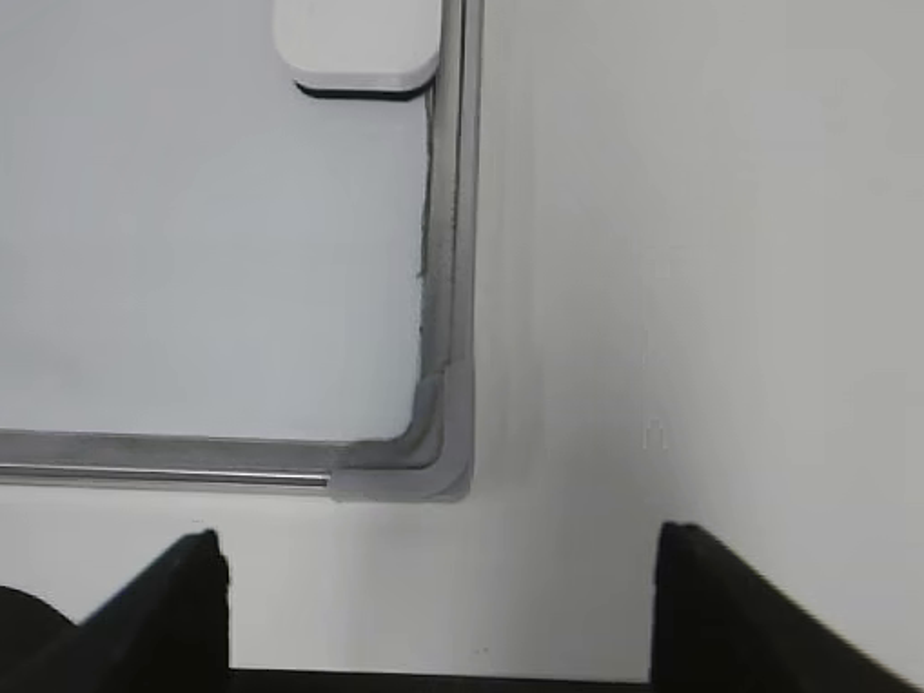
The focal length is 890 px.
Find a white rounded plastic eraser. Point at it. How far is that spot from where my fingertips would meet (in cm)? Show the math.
Where the fingertips would meet: pixel (436, 589), depth ≈ 12.1 cm
White rounded plastic eraser: pixel (342, 46), depth ≈ 34.0 cm
Forward = object depth - fingertip depth = 34.0 - 12.1 = 21.9 cm
Right of the fingertips ≈ -3.8 cm
Down from the fingertips ≈ -16.1 cm
Total distance = √(forward² + right² + down²) = √(21.9² + (-3.8)² + (-16.1)²) = 27.4 cm
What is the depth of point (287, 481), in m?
0.30
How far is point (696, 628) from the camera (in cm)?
10.0
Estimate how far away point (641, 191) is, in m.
0.34
